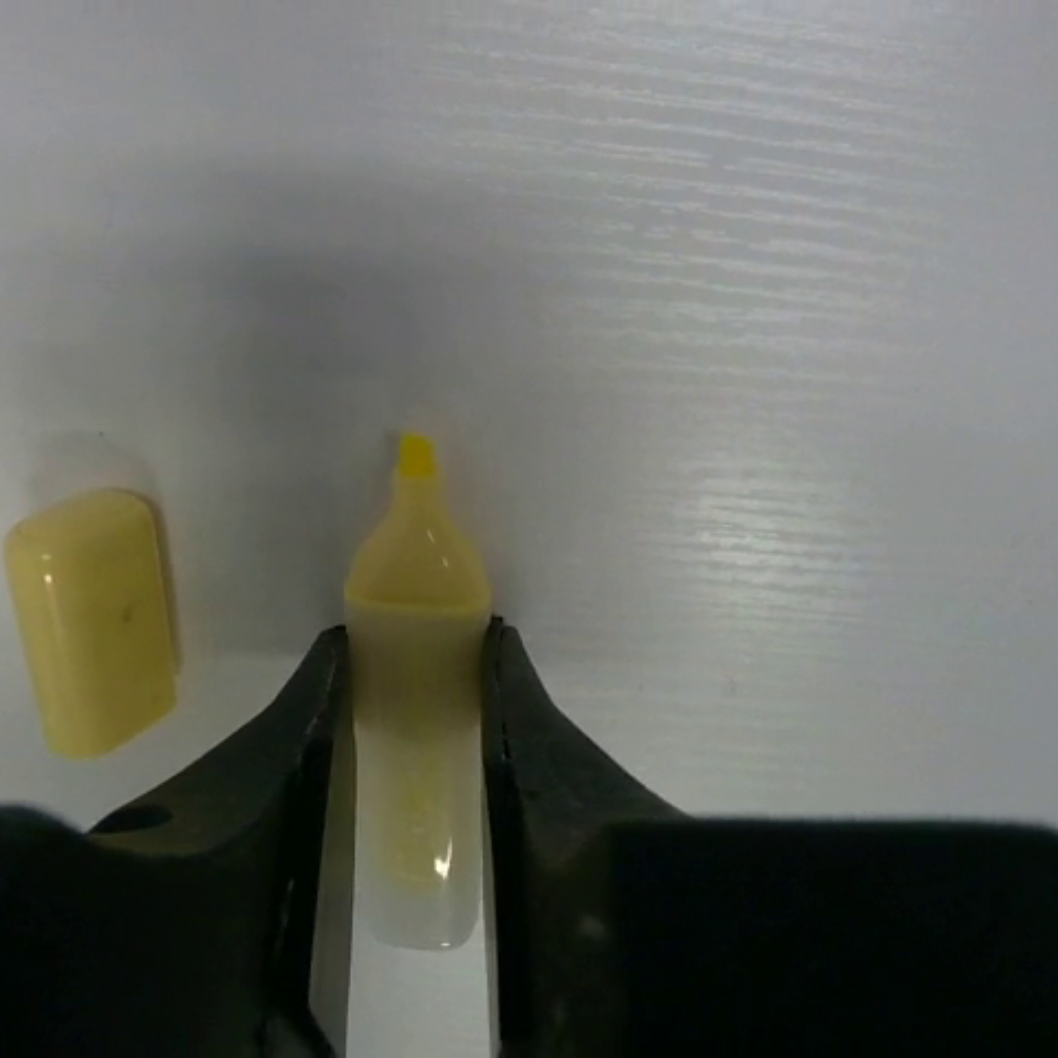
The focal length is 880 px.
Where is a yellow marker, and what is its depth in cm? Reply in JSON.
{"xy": [82, 560], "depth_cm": 13.0}
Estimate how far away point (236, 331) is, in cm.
13.0
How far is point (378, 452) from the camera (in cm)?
13.7
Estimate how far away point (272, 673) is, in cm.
15.7
